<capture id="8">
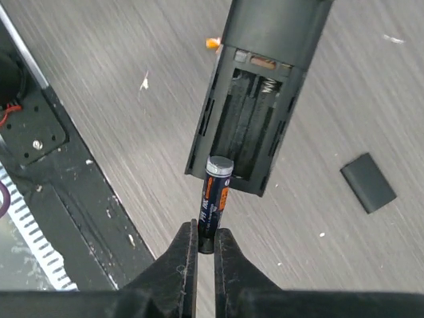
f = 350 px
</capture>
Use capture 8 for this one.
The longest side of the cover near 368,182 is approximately 0.063m.
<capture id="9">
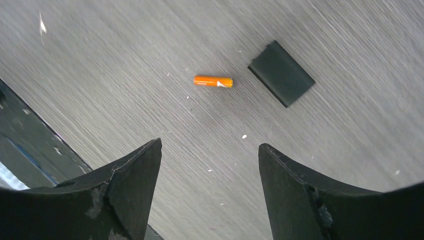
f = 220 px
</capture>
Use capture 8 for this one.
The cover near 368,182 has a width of 0.040m.
